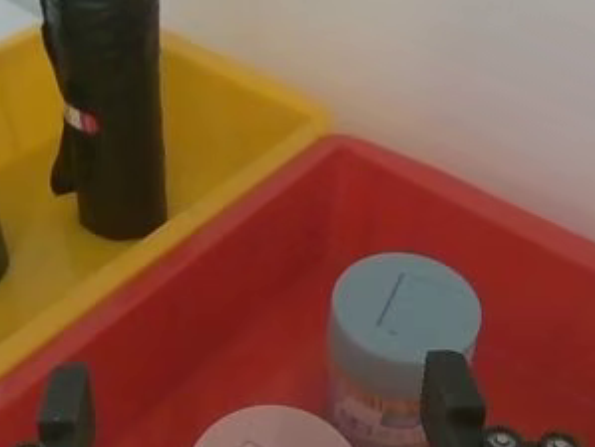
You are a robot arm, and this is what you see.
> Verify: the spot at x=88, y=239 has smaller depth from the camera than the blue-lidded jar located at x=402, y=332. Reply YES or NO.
NO.
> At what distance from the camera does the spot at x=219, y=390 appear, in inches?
Roughly 12.8 inches.
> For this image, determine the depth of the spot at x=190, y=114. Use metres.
Roughly 0.407 metres.
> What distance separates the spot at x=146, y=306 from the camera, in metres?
Roughly 0.277 metres.
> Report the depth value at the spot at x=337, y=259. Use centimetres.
Roughly 37.3 centimetres.
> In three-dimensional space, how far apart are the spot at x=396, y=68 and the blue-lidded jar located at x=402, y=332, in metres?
Roughly 0.175 metres.
